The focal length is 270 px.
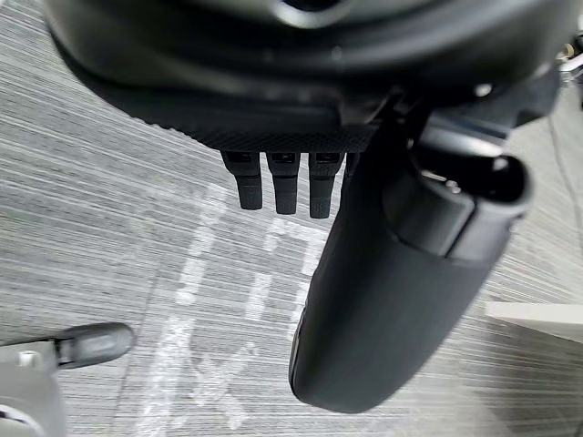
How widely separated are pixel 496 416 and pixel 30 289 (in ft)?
4.517

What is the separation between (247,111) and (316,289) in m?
0.044

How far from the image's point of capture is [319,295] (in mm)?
68

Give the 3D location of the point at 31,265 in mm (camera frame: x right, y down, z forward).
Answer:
(-462, 57, 453)

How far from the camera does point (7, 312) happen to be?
0.430 meters

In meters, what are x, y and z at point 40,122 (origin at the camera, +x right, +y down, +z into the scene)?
(-0.478, -0.199, 0.484)

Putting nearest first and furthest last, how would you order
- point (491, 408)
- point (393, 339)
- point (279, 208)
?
point (393, 339), point (279, 208), point (491, 408)

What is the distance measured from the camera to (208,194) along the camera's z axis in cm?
60.6

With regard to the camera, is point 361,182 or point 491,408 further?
point 491,408

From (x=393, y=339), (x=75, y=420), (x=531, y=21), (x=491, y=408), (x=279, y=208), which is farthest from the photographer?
(x=491, y=408)

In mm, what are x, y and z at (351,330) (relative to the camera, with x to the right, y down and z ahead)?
(11, 23, 62)

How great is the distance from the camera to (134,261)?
0.525 m

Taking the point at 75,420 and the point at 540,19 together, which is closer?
the point at 540,19

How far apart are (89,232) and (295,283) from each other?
43.8cm

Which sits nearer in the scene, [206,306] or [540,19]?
[540,19]

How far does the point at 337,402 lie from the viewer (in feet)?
0.253

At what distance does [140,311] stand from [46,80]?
1.538ft

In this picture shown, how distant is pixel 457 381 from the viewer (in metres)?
0.906

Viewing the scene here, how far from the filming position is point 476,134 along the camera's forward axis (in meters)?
0.048

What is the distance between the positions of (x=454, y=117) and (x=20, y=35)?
79.4cm

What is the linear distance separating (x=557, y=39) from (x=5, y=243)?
2.194ft

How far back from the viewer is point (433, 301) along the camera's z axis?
54 mm

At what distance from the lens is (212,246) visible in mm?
599
